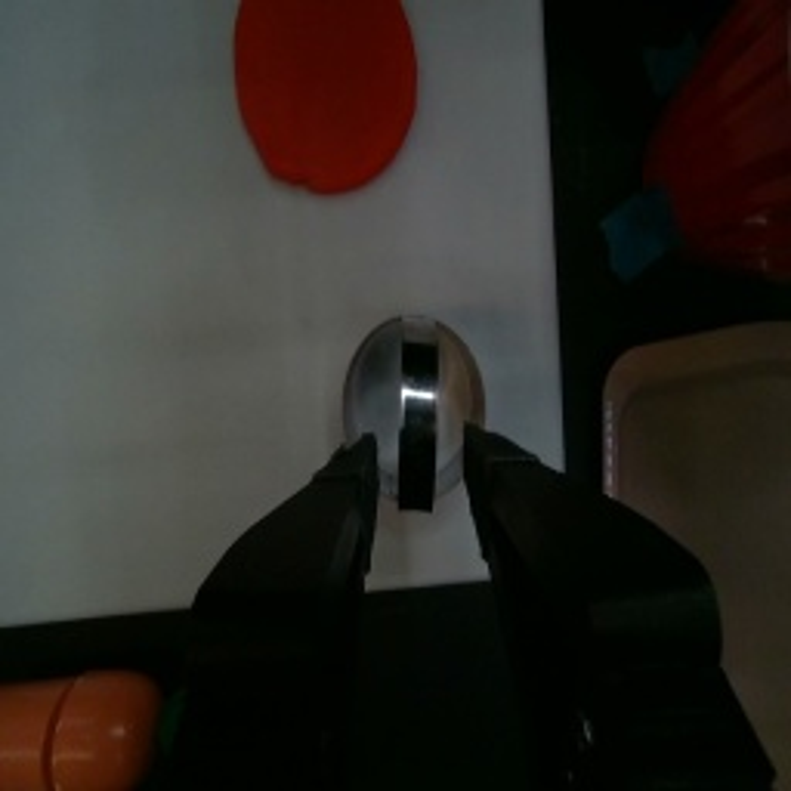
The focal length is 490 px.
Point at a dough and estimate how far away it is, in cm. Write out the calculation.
Location: (322, 81)
Edges: (239, 97), (415, 97)
Span in the image = 415 − 239 = 176 px
True span ≈ 7.8 cm
Depth = focal length × true span ÷ span in the image = 490 × 7.8 ÷ 176 = 21.7 cm
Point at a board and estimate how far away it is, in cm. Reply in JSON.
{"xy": [186, 372], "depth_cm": 22.7}
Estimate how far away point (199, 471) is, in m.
0.228
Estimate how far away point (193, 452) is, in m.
0.228
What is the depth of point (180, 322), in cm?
22.7
